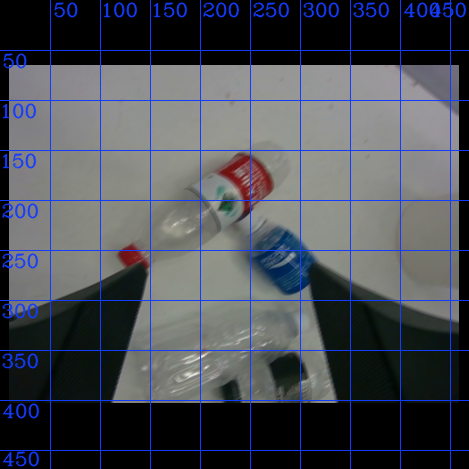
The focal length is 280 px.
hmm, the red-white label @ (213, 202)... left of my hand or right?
Left.
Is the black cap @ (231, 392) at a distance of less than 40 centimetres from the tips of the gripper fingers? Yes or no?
Yes.
